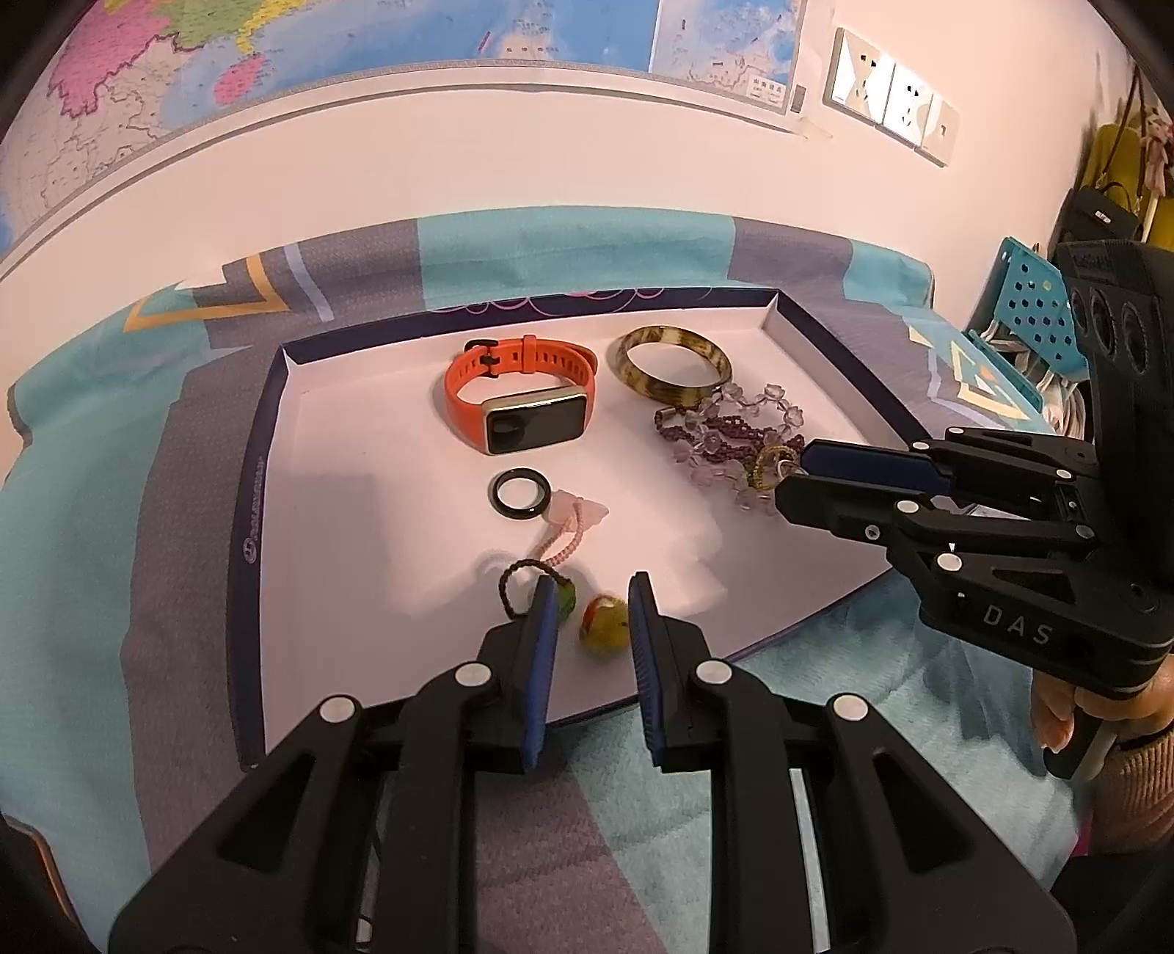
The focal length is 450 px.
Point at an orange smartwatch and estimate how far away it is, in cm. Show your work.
Pixel: (552, 415)
Opposite edges: (446, 400), (594, 387)
Apparent size = sqrt((594 - 446)^2 + (400 - 387)^2) = 149 px
Actual size ≈ 6.1 cm
Depth = focal length * actual size / apparent size = 450 * 6.1 / 149 = 18.4 cm
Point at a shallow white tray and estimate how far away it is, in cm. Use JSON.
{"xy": [385, 555], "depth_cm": 14.7}
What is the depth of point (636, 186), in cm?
29.7
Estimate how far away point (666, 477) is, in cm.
18.7
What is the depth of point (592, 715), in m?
0.103
